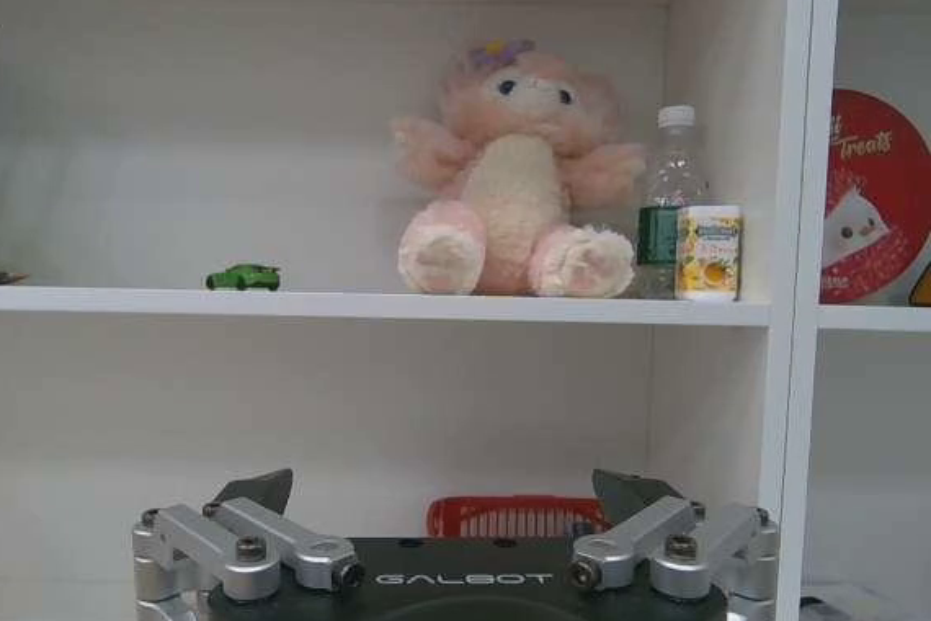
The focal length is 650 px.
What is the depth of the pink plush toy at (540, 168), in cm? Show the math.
Real span ≈ 22.9 cm
Endpoints: (400, 165), (643, 171)
Span in the image = √((643 − 400)² + (171 − 165)²) = 243 px
Depth = focal length × real span / span in the image = 650 × 22.9 / 243 = 61.3 cm
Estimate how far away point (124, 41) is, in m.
0.72
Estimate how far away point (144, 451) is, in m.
0.75
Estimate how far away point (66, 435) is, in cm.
74.6
